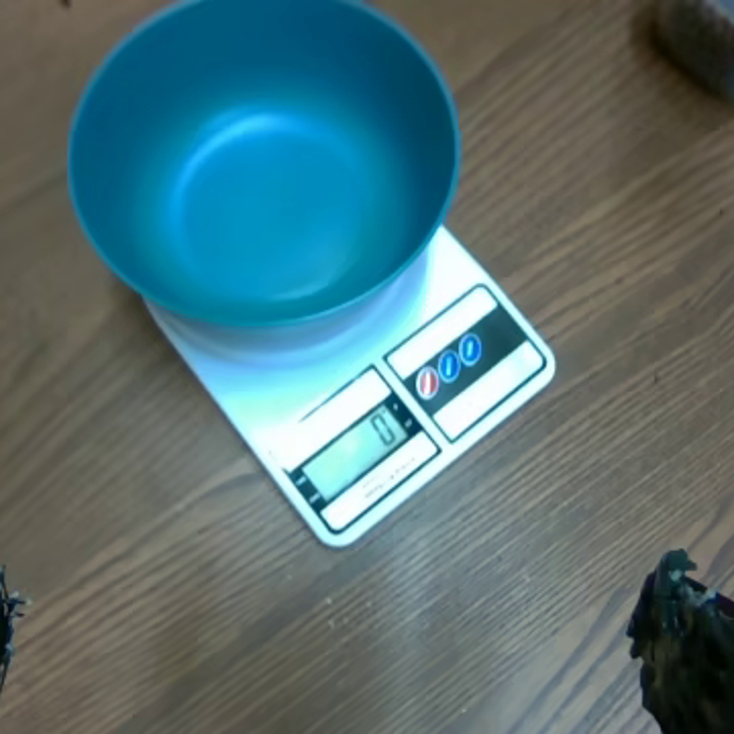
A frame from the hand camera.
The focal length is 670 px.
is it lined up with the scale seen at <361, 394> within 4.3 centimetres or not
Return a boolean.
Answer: False
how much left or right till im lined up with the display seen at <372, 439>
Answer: 2.0 centimetres right.
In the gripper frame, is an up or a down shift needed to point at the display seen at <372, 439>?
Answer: Down.
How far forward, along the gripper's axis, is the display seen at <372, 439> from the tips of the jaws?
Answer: 20.8 centimetres.
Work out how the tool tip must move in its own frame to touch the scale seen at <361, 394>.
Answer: 1.5 centimetres right / 8.5 centimetres down / 22.1 centimetres forward.
